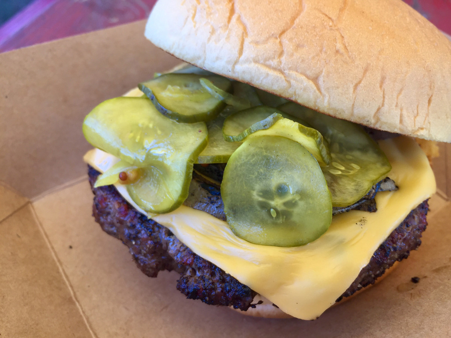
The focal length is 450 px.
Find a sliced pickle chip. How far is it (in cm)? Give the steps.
Pixel: (148, 148)
Edges: (101, 103), (188, 187)
Apparent size = √((188 − 101)² + (187 − 103)²) = 121 px
Actual size ≈ 3.9 cm
Distance from the camera = focal length × actual size ÷ apparent size = 450 × 3.9 ÷ 121 = 14.5 cm
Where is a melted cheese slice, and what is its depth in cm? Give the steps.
Pixel: (309, 261)
Edges: (195, 252), (433, 190)
Apparent size = √((433 − 195)² + (252 − 190)²) = 246 px
Actual size ≈ 7.6 cm
Distance from the camera = focal length × actual size ÷ apparent size = 450 × 7.6 ÷ 246 = 13.9 cm
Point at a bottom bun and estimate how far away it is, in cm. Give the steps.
Pixel: (280, 314)
Edges: (230, 308), (396, 265)
Apparent size = √((396 − 230)² + (308 − 265)²) = 171 px
Actual size ≈ 6.1 cm
Distance from the camera = focal length × actual size ÷ apparent size = 450 × 6.1 ÷ 171 = 16.1 cm
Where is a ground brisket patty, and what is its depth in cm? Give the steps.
Pixel: (208, 275)
Edges: (97, 221), (416, 248)
Apparent size = √((416 − 97)² + (248 − 221)²) = 320 px
Actual size ≈ 10.6 cm
Distance from the camera = focal length × actual size ÷ apparent size = 450 × 10.6 ÷ 320 = 14.9 cm
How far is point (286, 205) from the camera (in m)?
0.128
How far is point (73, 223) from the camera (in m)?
0.191
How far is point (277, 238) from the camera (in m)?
0.132
